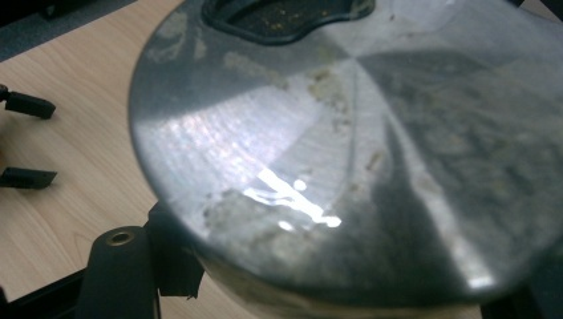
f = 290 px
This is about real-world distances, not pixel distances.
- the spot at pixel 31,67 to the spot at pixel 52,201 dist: 19.5 centimetres.
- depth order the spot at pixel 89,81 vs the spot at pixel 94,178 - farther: The spot at pixel 89,81.
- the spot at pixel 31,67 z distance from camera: 35.4 centimetres.
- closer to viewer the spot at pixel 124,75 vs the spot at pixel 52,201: The spot at pixel 52,201.
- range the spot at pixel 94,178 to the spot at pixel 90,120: 7.6 centimetres.
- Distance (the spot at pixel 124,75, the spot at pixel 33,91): 10.0 centimetres.
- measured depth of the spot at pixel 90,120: 32.4 centimetres.
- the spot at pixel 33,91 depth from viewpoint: 33.7 centimetres.
